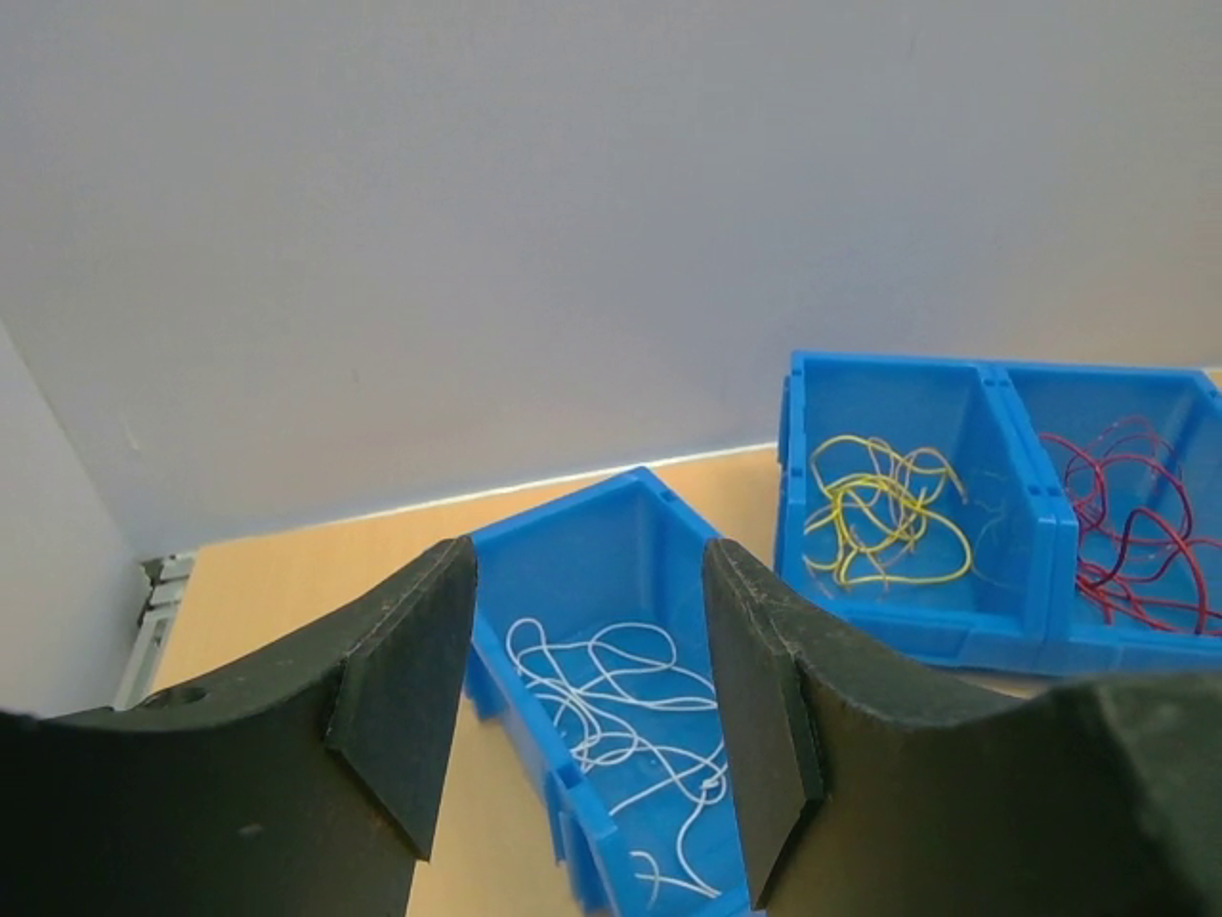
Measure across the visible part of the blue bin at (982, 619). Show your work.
Real size ≈ 15.5 cm
Edges: (781, 503), (1056, 519)
Size in pixels = √((1056 - 781)² + (519 - 503)²) = 275 px
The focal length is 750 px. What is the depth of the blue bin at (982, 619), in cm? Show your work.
Depth = focal length · real size / size in pixels = 750 · 15.5 / 275 = 42.3 cm
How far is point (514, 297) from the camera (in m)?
0.57
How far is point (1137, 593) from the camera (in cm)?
51.7
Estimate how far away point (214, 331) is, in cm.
52.7
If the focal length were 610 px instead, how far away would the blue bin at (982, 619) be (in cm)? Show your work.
Depth = focal length · real size / size in pixels = 610 · 15.5 / 275 = 34.4 cm
